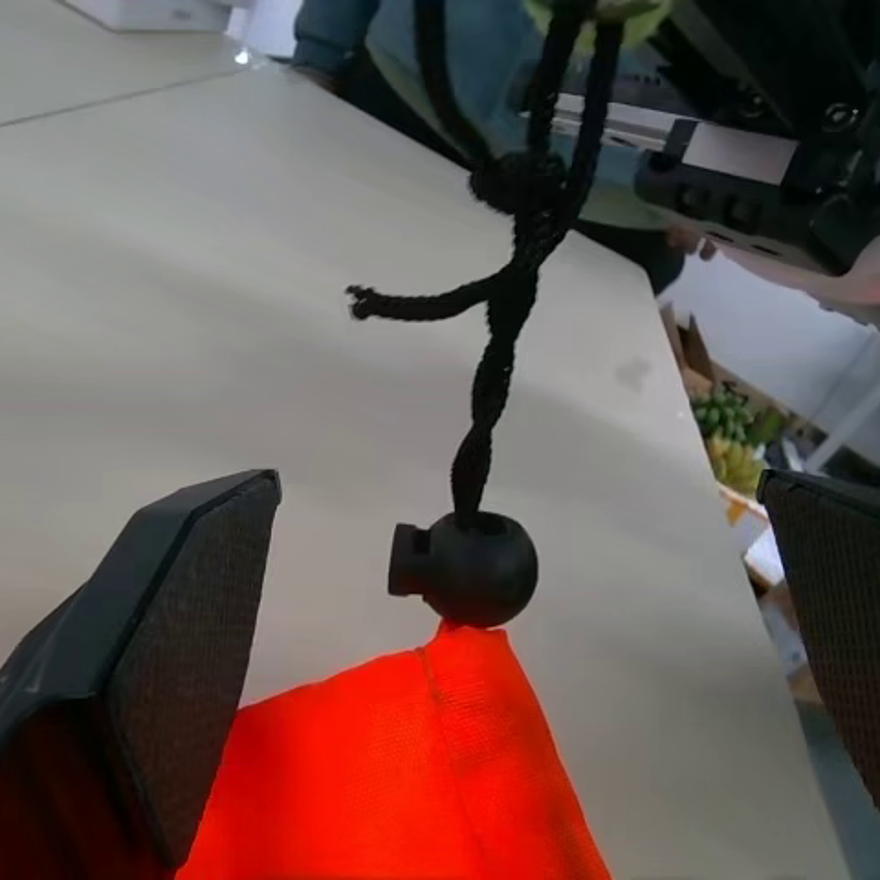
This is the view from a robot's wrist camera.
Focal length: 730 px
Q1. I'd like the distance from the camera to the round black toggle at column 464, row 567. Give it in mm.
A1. 116

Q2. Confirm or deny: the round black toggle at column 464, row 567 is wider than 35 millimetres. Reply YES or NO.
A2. NO

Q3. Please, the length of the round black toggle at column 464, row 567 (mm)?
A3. 26

